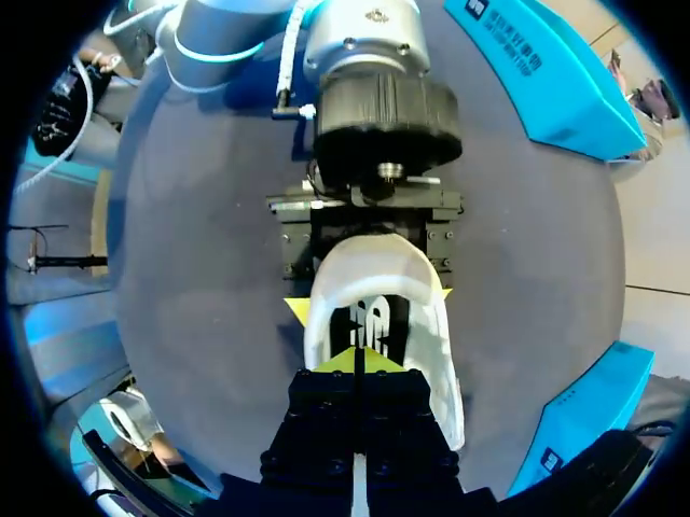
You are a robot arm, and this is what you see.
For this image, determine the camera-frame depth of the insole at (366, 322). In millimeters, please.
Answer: 161 mm
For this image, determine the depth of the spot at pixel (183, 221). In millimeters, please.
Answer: 191 mm
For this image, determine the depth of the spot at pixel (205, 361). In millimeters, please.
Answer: 196 mm
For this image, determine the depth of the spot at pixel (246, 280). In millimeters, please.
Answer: 197 mm
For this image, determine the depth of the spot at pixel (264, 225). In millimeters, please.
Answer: 197 mm
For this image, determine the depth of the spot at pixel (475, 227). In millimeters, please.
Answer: 207 mm
